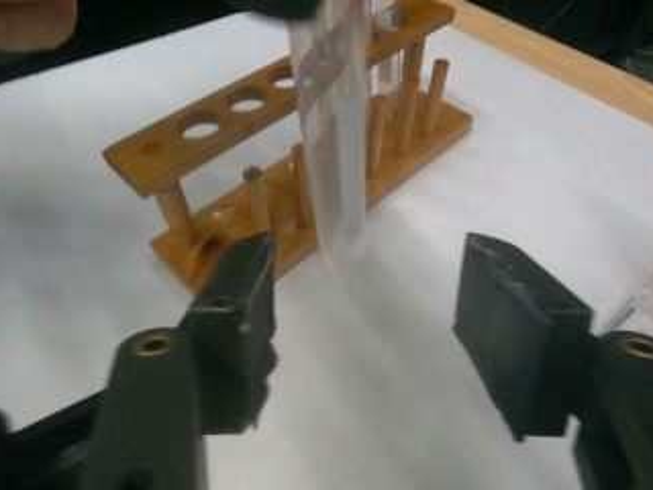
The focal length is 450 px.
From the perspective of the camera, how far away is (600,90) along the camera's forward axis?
1.360 feet

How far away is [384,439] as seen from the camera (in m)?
0.204

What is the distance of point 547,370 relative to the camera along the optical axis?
0.073 m

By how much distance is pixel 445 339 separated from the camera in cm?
23.6

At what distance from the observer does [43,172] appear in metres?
0.328

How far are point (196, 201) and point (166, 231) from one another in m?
0.046

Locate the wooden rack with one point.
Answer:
(294, 158)

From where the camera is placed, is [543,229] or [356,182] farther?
[543,229]

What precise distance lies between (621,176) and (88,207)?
373 mm

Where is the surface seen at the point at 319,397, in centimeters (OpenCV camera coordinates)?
(-0.3, 7.4, 21.7)

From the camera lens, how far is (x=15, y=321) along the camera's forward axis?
0.246 meters

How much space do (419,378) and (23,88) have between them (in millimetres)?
428

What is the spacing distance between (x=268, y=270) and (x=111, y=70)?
1.381 feet

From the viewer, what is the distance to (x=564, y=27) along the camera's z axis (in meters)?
1.354

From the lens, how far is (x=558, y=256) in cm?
26.9

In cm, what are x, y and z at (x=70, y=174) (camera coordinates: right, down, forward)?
(-19.0, -5.2, 32.6)

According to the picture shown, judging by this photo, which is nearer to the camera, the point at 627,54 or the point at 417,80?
the point at 417,80

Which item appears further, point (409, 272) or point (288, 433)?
point (409, 272)
